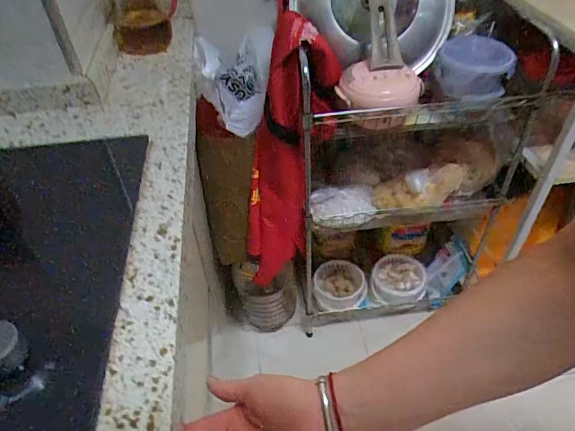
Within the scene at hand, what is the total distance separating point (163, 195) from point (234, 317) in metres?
0.704

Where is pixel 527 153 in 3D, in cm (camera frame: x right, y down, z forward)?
(48.6, -12.6, 89.4)

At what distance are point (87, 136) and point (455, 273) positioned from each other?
1.003 meters

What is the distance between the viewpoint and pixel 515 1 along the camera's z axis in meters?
0.884

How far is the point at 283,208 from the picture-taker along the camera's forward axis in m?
0.952

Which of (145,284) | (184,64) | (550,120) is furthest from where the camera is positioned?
(550,120)

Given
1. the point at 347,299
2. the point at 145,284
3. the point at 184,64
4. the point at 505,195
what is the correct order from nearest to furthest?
the point at 145,284 < the point at 184,64 < the point at 505,195 < the point at 347,299

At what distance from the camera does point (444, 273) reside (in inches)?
48.80

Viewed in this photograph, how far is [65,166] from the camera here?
0.558 m

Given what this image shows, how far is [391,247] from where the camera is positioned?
1280mm

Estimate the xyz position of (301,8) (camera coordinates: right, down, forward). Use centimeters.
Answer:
(3.0, -45.1, 96.3)

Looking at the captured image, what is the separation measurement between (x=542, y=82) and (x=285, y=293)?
28.63 inches

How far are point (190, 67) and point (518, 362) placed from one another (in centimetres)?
66.9

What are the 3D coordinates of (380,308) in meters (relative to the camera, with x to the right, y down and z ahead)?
(0.258, 0.258, 1.225)

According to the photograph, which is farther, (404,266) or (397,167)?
(404,266)

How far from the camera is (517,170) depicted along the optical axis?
924 mm

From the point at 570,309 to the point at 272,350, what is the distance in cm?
102.7

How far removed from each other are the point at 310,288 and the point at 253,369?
300 millimetres

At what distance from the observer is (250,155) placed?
0.923m

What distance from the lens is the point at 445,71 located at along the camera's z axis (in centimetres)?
86.9

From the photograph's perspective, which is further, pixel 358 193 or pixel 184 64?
pixel 358 193

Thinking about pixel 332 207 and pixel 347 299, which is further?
pixel 347 299

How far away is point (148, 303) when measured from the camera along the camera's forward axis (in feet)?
1.366
